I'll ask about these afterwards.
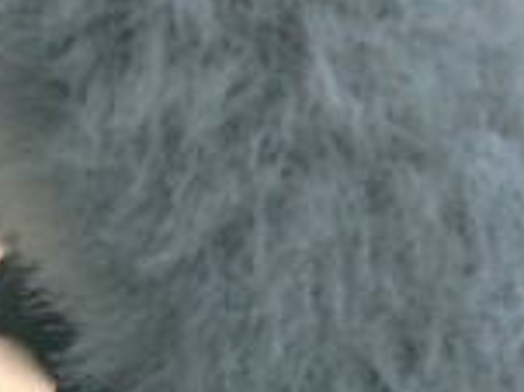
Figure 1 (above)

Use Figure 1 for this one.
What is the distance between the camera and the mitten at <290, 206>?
5.7 cm
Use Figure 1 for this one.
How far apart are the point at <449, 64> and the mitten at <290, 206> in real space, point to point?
1.6 cm
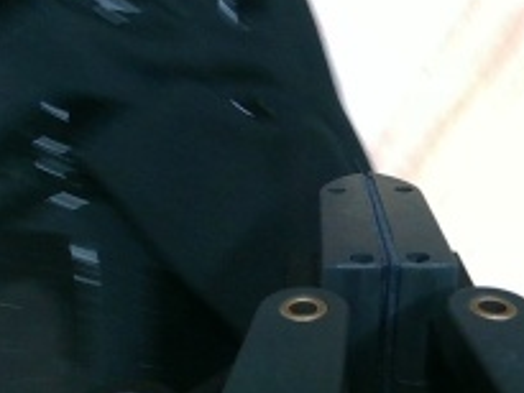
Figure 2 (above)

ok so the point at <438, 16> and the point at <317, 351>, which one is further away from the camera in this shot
The point at <438, 16>
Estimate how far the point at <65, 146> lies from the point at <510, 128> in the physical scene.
11.5 cm
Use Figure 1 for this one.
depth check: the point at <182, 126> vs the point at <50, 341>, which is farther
The point at <50, 341>
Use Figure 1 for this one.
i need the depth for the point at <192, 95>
5.7 cm
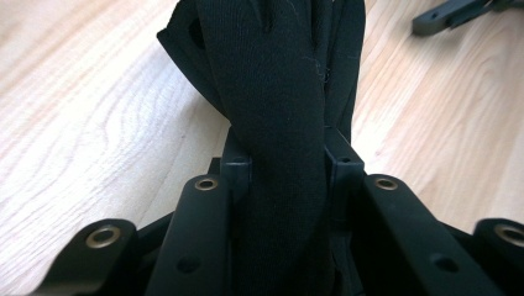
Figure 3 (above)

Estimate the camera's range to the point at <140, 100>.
14.0 cm
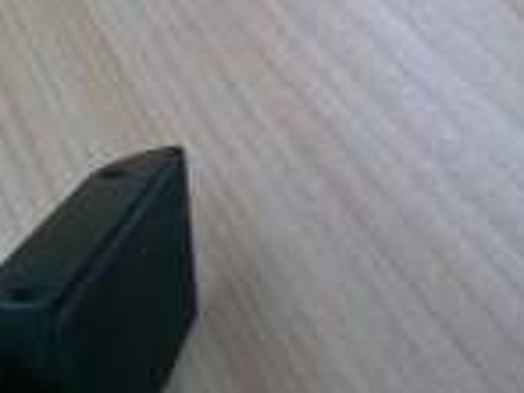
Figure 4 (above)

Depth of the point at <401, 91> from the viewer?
11.9 cm
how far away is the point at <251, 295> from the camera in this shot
10.8 cm
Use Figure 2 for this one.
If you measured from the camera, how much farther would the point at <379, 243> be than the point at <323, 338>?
2.1 cm
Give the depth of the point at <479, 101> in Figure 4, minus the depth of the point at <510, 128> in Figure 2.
-3.5 cm
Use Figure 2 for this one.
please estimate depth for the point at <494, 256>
13.5 cm
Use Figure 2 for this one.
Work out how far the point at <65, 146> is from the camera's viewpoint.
13.2 cm
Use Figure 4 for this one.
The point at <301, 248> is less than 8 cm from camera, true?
Nope
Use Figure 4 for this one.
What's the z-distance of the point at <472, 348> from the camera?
10.0 cm
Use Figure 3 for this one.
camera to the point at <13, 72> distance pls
13.1 cm
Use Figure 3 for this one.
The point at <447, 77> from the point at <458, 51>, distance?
2.8 cm
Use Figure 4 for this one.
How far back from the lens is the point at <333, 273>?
10.8 cm
